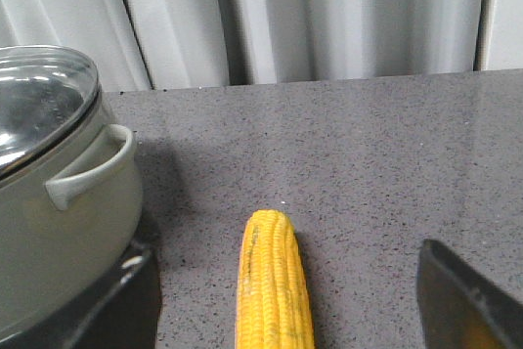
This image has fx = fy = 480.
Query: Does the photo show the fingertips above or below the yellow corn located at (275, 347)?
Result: above
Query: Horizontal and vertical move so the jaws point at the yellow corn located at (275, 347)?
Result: left 0.5 cm and down 13.5 cm
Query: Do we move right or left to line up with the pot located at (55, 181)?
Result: left
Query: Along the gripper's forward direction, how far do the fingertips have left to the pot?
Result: 18.6 cm
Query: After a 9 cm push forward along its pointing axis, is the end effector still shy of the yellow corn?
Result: yes
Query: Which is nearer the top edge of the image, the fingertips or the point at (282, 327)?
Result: the fingertips
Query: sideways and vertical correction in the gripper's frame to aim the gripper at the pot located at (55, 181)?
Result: left 14.7 cm and down 6.1 cm
